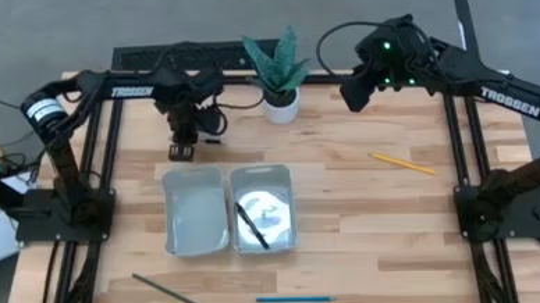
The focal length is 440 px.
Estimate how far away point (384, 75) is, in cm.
84.0
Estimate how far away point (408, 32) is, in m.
0.737
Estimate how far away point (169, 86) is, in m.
0.854
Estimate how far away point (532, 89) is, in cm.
68.0
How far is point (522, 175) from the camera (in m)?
0.813
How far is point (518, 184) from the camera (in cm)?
83.5
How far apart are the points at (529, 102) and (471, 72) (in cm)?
9.7
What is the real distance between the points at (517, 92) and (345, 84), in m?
0.297
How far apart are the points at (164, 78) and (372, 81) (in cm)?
40.4
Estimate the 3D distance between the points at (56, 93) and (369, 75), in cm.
57.3
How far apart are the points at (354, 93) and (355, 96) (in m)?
0.006
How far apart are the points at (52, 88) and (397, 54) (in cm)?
58.9
